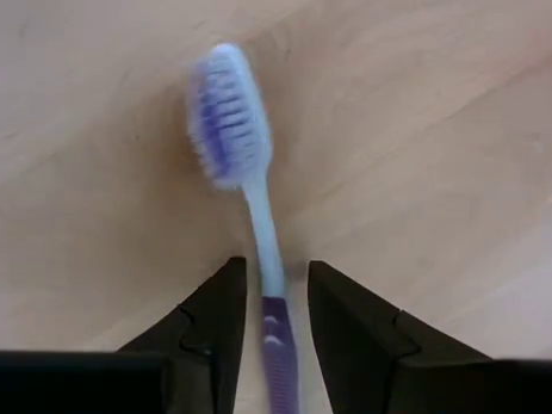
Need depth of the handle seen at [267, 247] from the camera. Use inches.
3.9 in

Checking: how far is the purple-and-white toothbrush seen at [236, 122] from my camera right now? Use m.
0.087 m

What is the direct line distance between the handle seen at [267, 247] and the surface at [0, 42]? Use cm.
7.6 cm

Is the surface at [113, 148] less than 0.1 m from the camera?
yes

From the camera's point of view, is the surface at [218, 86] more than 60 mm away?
yes

